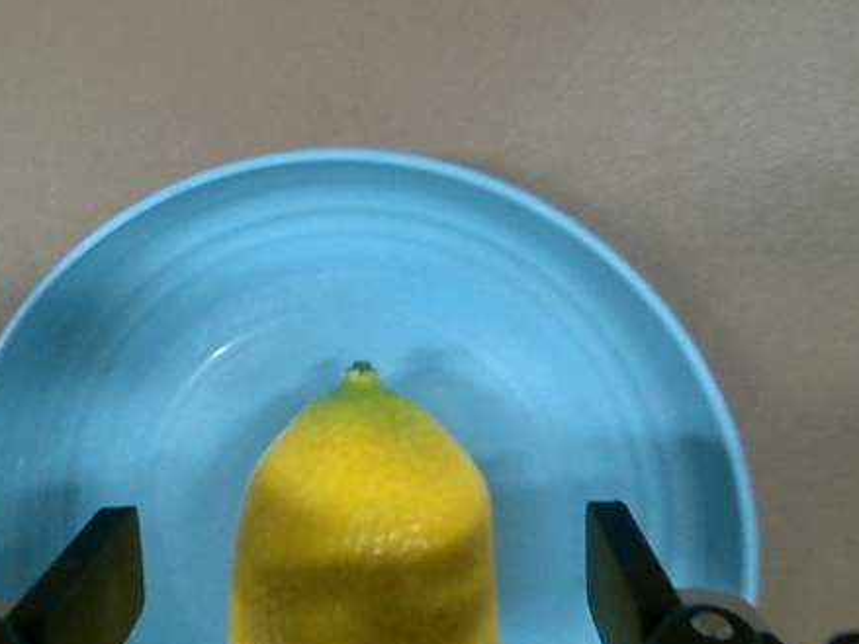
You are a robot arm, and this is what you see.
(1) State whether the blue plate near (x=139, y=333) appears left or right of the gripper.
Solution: Left, no doubt.
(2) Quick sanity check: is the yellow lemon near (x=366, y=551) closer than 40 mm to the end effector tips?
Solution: Yep
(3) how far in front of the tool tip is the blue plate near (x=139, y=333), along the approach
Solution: Roughly 37 mm.
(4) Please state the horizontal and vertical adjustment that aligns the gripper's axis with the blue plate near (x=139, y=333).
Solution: The gripper should go 60 mm left and 31 mm up.
